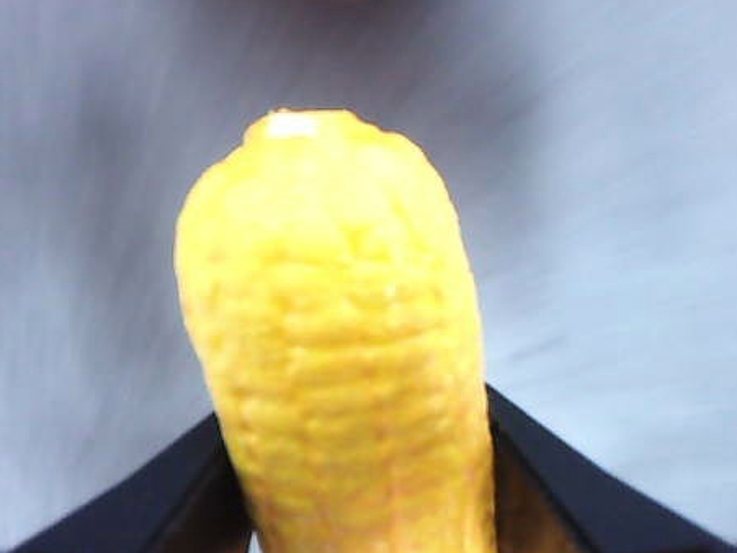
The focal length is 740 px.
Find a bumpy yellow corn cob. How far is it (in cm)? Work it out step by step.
Pixel: (339, 372)
Edges: (212, 401), (482, 370)
Size in pixels = √((482 - 212)² + (401 - 370)²) = 272 px
Physical size ≈ 3.9 cm
Depth = focal length · physical size / size in pixels = 740 · 3.9 / 272 = 10.6 cm
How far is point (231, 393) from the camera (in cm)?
10.2
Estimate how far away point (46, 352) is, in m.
0.188
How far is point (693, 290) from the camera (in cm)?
20.7
